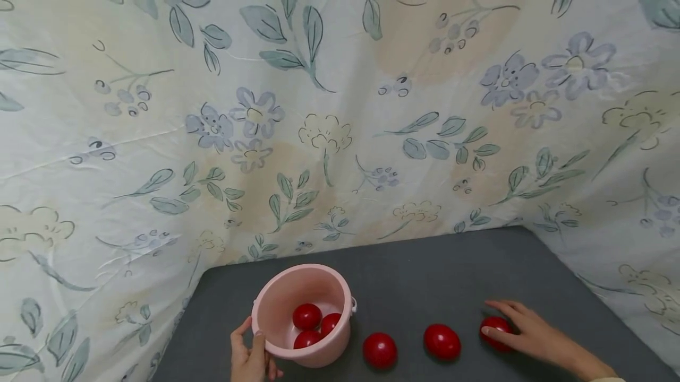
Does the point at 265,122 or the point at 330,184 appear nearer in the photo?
the point at 265,122

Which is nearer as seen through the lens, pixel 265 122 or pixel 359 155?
pixel 265 122

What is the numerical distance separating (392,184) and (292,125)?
0.948ft

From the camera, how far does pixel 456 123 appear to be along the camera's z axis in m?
0.52

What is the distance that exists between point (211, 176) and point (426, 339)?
60.4cm

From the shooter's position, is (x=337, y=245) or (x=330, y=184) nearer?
(x=330, y=184)

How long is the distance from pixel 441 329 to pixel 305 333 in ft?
0.95

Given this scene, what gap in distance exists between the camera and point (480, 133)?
54.8 cm

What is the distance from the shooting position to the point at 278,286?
1.699ft

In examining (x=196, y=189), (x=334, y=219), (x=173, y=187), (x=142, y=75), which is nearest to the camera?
(x=142, y=75)

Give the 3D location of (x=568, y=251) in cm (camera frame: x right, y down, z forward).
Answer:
(55.7, 16.2, 60.2)

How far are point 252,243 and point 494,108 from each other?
2.364ft

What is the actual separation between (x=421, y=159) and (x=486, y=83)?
0.20 meters

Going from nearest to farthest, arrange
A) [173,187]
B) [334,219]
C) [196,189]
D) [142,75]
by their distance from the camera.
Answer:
[142,75] < [173,187] < [196,189] < [334,219]

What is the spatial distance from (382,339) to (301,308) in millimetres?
197

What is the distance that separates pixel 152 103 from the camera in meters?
0.42

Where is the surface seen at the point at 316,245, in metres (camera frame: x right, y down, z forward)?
(-0.068, 0.186, 0.763)

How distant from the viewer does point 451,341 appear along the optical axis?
0.49 m

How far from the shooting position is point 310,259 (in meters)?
0.77

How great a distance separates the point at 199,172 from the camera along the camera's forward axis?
55.8 centimetres

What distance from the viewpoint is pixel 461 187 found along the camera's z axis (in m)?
0.65

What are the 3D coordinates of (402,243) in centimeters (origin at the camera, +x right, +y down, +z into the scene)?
(19.7, 18.1, 76.8)

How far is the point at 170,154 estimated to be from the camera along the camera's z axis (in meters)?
0.48
